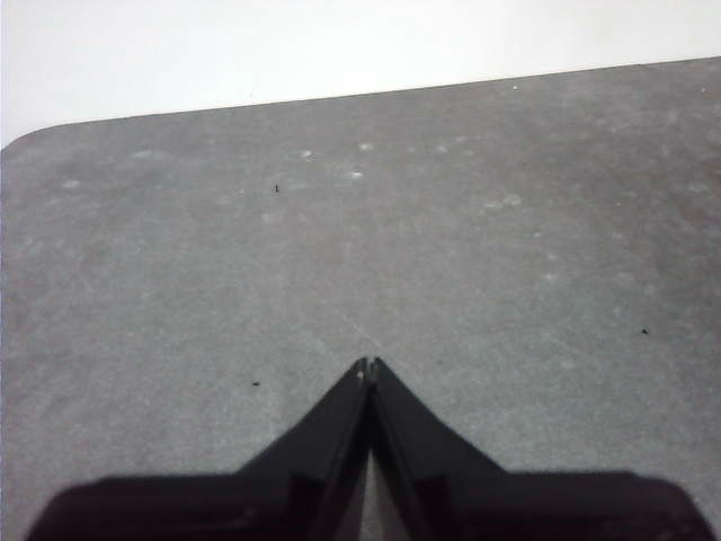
Question: Estimate the distance between the camera and point (550, 170). [inches] Just the number.
Answer: 18.5

Question: Which object has the greater depth, point (86, 41) or point (325, 265)?
Answer: point (86, 41)

Question: Let me know the depth of point (487, 92). [inches] Just the number.
Answer: 26.5

Question: Looking at this photo, what's the depth of point (517, 383) (inches)? Just the number.
Answer: 10.4

Question: hey which is further back, point (135, 228) or point (110, 287)
Answer: point (135, 228)

Question: What distance separates point (135, 228) from point (86, 41) (inches)? Just the number.
Answer: 14.1

